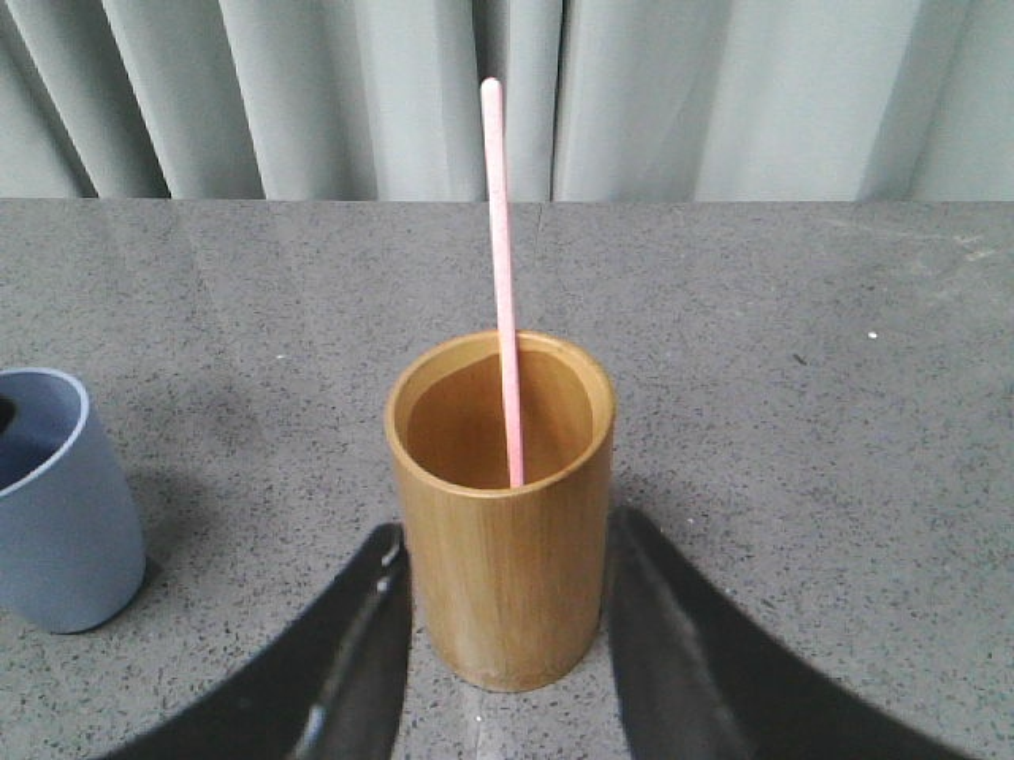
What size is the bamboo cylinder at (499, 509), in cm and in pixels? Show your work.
Actual size ≈ 12.6 cm
Edge pixels: (499, 380), (499, 689)
Size in pixels = 689 - 380 = 309 px
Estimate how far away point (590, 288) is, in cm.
53.9
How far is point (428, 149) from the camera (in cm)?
61.5
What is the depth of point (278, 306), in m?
0.539
